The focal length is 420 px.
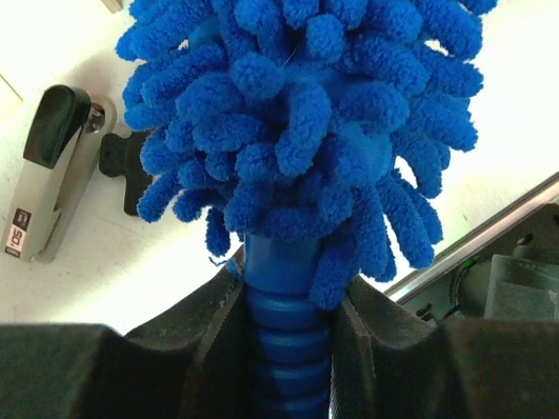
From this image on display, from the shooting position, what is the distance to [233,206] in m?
0.096

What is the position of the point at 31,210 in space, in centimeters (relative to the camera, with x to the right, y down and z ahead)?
(-19.5, 0.0, 32.8)

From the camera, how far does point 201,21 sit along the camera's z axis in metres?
0.096

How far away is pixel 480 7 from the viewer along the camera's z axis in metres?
0.089

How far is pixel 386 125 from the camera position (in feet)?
0.290

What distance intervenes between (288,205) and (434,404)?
0.060 metres

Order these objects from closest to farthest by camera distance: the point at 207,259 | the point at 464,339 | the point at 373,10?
the point at 464,339
the point at 373,10
the point at 207,259

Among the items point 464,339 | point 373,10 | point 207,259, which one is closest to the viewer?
point 464,339

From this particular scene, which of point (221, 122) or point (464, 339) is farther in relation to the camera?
point (221, 122)

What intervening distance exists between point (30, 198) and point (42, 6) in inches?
7.19

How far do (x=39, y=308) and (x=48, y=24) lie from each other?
0.254 meters

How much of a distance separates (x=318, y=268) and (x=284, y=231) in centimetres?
1.5

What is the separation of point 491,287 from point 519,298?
0.85 inches

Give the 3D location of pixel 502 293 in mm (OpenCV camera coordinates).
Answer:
(137, 52, 249)

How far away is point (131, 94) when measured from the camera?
11.1 centimetres

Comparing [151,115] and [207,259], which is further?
[207,259]

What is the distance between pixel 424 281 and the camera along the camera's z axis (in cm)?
36.4

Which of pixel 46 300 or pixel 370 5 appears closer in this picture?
pixel 370 5

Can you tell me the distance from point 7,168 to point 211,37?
354mm

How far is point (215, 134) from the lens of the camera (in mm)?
92

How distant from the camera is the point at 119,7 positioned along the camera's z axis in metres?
0.371

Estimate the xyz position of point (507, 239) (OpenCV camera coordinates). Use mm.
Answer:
(202, 26, 357)

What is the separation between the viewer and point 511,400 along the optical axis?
1.23 inches
